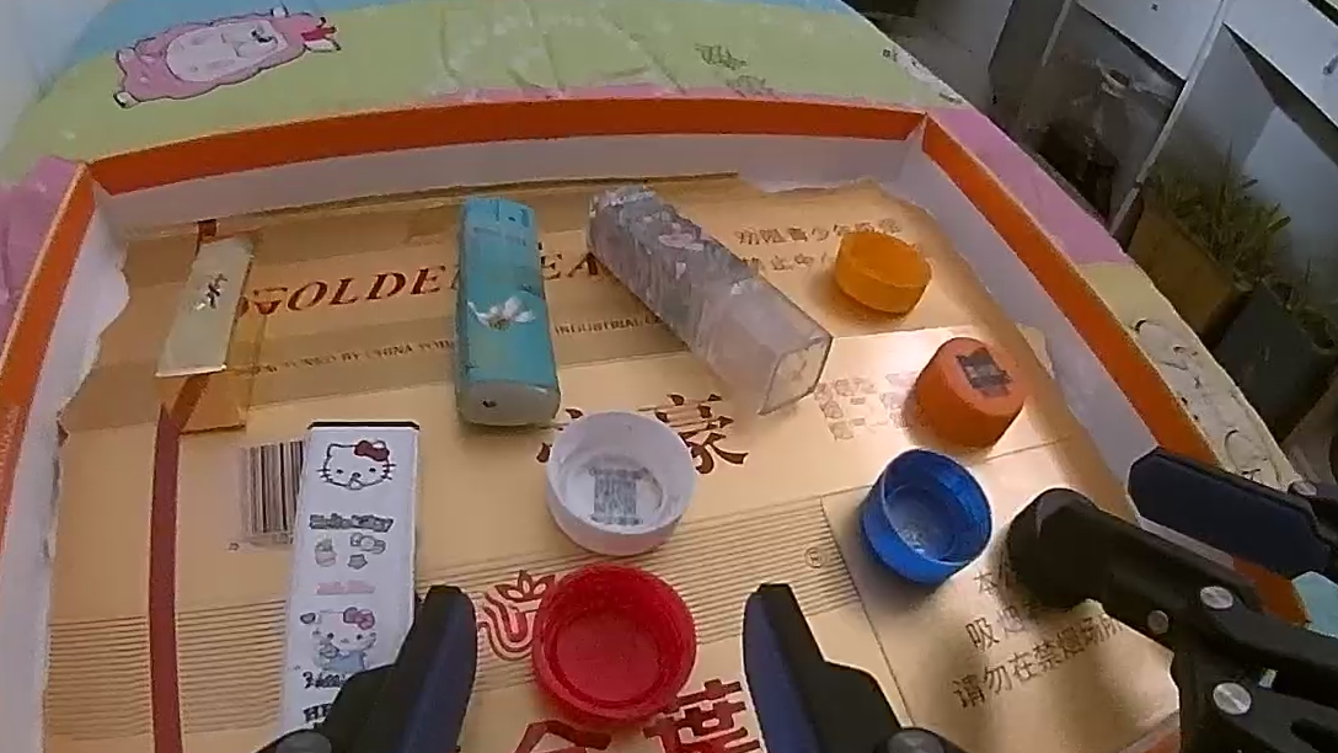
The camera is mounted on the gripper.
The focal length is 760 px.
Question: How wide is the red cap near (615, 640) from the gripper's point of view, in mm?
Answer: approximately 31 mm

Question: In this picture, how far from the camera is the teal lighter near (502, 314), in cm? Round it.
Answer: approximately 18 cm

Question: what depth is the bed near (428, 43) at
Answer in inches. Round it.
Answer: approximately 13 in

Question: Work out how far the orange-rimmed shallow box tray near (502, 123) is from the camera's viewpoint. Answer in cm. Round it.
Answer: approximately 22 cm

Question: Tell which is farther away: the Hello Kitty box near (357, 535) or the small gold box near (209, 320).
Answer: the small gold box

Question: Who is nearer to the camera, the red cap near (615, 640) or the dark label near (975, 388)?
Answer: the red cap

